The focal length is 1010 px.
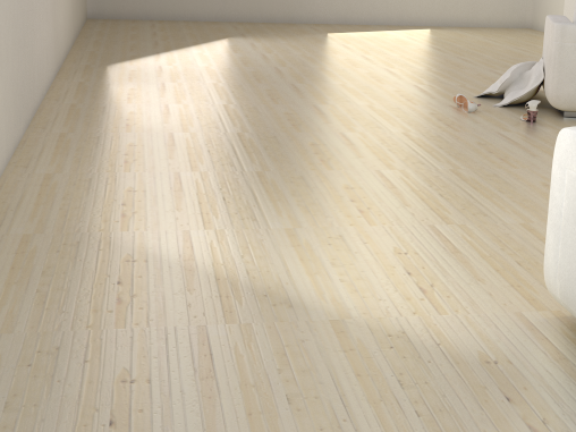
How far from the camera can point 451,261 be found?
331 cm

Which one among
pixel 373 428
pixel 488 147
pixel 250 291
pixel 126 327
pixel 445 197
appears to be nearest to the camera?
pixel 373 428

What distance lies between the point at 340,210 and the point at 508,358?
1446mm

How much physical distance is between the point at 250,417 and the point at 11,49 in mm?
3006

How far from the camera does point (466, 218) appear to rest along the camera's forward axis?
3.82 m

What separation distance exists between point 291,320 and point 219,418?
0.61 m

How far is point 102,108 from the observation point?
596 centimetres

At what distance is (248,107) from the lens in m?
6.14

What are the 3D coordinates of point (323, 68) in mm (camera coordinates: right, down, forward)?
(286, -1178, 8003)

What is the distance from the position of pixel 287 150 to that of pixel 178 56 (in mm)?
3807

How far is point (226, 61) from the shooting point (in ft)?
27.0

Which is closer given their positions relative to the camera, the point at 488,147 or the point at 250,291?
the point at 250,291

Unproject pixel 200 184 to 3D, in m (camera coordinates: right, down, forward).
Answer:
(-0.37, -0.13, 4.25)

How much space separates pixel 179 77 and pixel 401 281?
14.7 ft

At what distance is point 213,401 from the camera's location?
2300 mm

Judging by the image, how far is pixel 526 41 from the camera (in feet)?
35.3

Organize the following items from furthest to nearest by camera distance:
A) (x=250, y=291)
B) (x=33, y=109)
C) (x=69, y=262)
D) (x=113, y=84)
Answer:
(x=113, y=84) > (x=33, y=109) > (x=69, y=262) > (x=250, y=291)

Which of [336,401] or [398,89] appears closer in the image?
[336,401]

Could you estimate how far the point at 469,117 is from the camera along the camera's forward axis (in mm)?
6000

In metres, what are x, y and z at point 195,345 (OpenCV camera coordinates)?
(-0.23, 0.33, 2.61)

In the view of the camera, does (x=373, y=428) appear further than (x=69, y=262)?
No

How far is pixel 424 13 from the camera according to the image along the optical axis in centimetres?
1217

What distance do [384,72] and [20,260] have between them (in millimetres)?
5100
